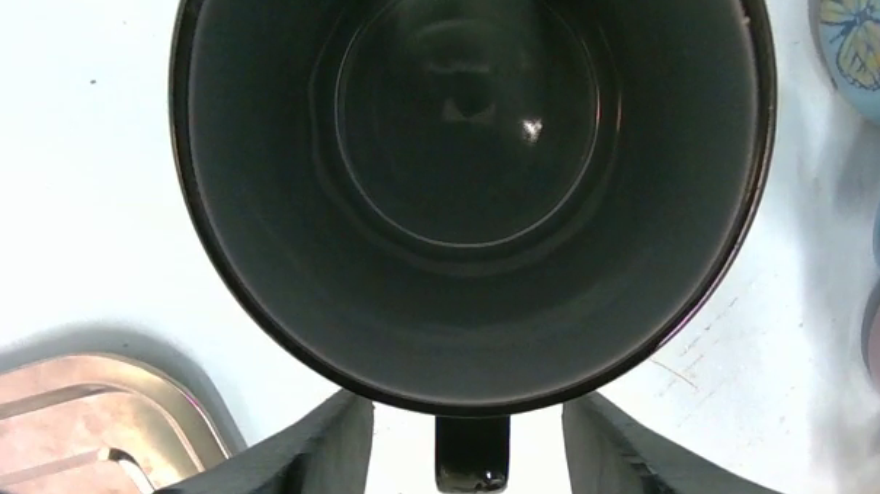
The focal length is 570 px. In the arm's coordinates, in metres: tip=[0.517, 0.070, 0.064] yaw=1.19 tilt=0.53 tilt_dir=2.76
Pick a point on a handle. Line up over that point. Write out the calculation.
Handle: at (473, 446)
Spot straight below the gripper: (467, 390)
Error right in the image: about 0.001 m
Error up in the image: about -0.006 m
Image right, in the arm's axes = (cos(yaw), sin(yaw)) = (cos(1.19), sin(1.19)) = (0.372, 0.928)
Image up, in the arm's axes = (-sin(yaw), cos(yaw)) = (-0.928, 0.372)
Move = error right * image right + error up * image up = 0.001 * (0.372, 0.928) + (-0.006) * (-0.928, 0.372) = (0.006, -0.001) m
New position = tip + move = (0.517, 0.070) + (0.006, -0.001) = (0.523, 0.069) m
Distance to move = sqrt(0.006^2 + (-0.001)^2) = 0.006 m
Lined up to begin with (within 0.02 m)? 0.006 < 0.02, so yes
